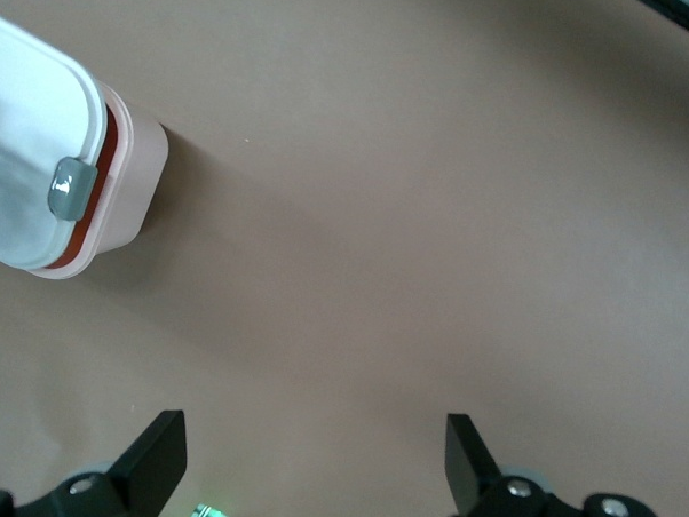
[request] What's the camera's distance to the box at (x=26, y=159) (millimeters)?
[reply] Estimated at 461mm.
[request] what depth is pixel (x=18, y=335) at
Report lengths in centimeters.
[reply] Roughly 70cm from the viewpoint.
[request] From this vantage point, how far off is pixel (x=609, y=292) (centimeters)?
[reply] 58cm from the camera.
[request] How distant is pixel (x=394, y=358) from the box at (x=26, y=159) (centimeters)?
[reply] About 50cm.
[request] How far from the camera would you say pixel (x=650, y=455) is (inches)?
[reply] About 24in.
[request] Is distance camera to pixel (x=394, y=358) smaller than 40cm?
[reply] no
